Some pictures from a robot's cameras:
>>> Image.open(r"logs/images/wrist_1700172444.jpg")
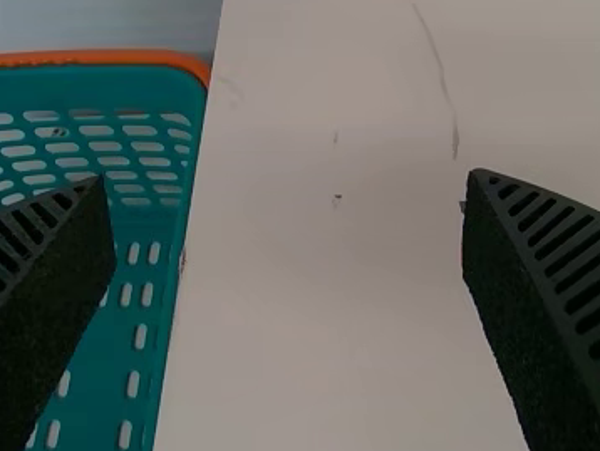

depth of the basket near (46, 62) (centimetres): 43.5
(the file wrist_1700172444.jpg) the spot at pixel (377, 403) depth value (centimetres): 26.7
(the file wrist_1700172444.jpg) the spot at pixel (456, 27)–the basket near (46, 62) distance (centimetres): 27.0
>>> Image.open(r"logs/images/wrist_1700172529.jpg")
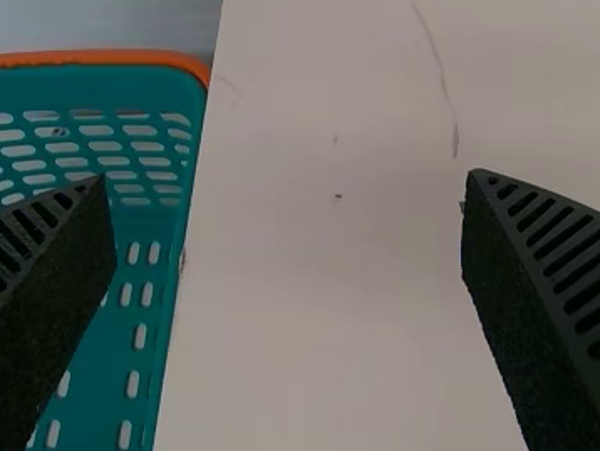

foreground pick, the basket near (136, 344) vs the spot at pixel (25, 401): spot at pixel (25, 401)
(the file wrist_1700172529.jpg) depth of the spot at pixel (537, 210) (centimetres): 10.6
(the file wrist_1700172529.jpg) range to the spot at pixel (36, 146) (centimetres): 49.4
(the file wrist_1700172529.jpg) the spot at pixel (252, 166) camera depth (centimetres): 31.9
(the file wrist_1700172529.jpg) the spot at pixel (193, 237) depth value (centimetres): 30.6
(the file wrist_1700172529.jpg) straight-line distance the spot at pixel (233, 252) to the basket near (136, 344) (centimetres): 25.6
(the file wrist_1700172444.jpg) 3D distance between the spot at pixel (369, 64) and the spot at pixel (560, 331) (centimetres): 27.0
